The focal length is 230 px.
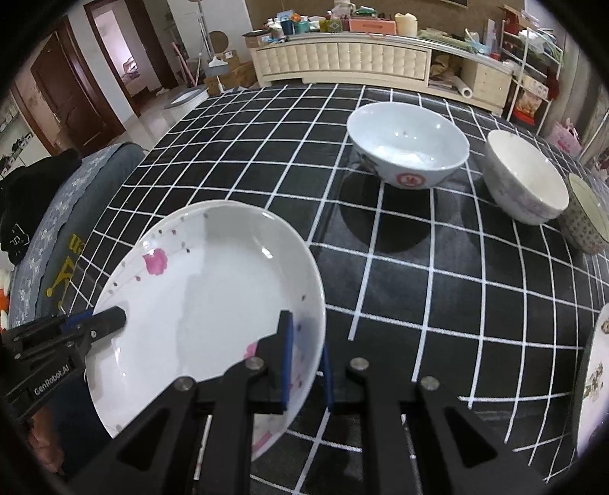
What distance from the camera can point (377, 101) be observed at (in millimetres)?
298

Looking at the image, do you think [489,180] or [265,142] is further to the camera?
[265,142]

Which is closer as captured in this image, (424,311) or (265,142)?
(424,311)

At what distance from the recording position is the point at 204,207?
0.15 meters

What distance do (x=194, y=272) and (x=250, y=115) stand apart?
28.8 centimetres

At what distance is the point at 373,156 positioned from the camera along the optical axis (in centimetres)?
15.8

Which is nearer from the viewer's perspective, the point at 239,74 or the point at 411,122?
the point at 411,122

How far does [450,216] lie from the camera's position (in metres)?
0.18

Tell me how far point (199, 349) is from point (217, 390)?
0.08 metres

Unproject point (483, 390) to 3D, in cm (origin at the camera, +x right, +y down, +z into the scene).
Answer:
(13.1, 9.7, 11.1)

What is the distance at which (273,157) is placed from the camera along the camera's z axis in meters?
0.25

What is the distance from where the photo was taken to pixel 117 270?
14.4 centimetres

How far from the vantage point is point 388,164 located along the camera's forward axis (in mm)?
154

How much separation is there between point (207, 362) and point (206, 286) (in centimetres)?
5.4

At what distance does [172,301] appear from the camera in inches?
5.98

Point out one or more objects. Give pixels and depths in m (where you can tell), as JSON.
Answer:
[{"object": "small oval dish", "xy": [593, 380]}, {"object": "flowered plate", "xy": [205, 300], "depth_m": 0.149}]

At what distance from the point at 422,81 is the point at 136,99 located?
414.1 cm

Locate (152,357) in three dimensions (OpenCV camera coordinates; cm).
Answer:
(-11.0, 7.2, 13.0)
